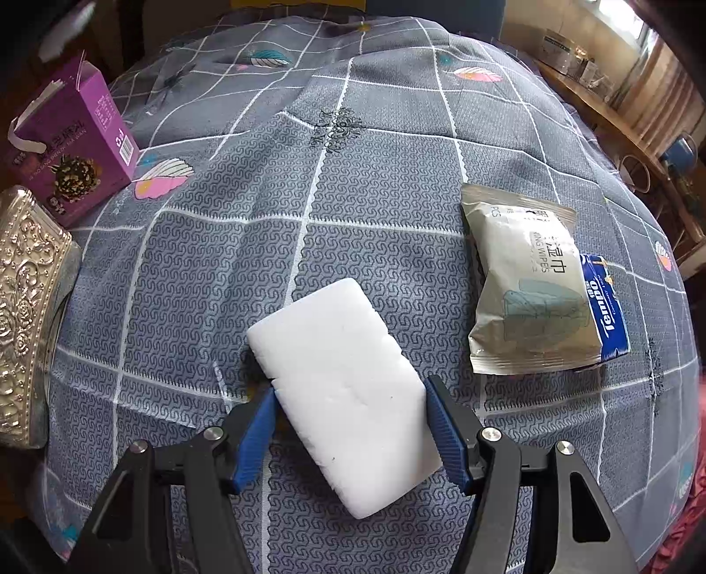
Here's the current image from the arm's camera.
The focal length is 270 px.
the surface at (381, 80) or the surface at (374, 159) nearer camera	surface at (374, 159)
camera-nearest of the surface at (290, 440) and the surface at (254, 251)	surface at (290, 440)
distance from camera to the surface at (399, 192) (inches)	6.6
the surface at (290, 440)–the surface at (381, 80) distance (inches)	13.4
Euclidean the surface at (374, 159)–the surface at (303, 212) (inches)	2.8
